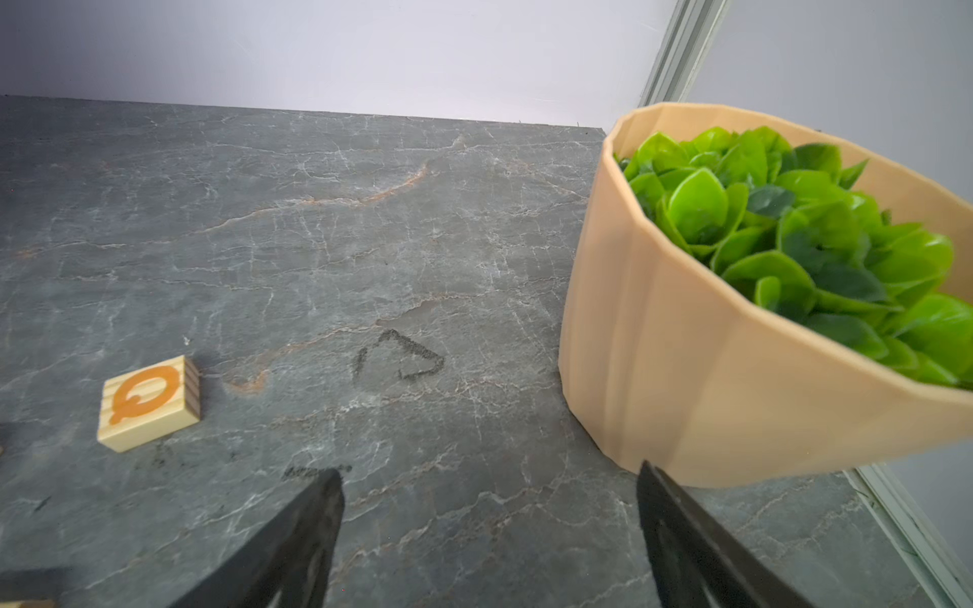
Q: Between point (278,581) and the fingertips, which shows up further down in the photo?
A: Point (278,581).
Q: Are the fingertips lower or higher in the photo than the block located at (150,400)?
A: Lower.
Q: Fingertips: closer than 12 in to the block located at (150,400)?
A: Yes.
